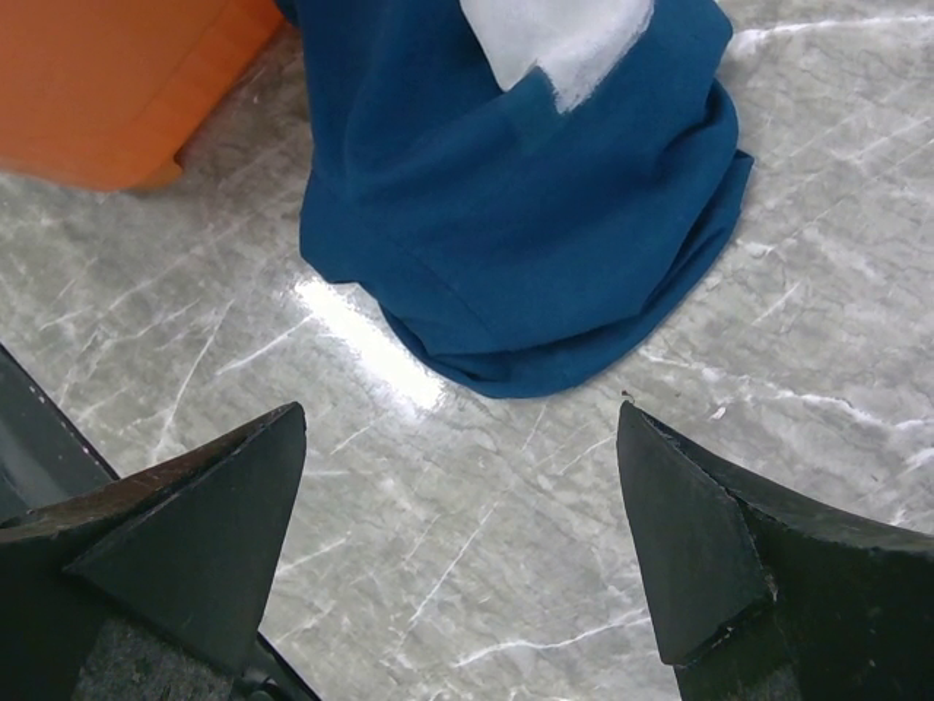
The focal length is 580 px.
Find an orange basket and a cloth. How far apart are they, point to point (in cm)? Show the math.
Orange basket: pixel (108, 81), depth ≈ 27.7 cm
Cloth: pixel (523, 230), depth ≈ 26.1 cm
Gap in the image plane ≈ 21.5 cm
Depth gap = 27.7 - 26.1 = 1.6 cm
Straight-line distance = sqrt(gap in the image plane^2 + depth gap^2) = sqrt(21.5^2 + 1.6^2) = 21.6 cm
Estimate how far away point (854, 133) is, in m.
0.27
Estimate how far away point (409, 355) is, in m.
0.33
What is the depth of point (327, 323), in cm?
34.3
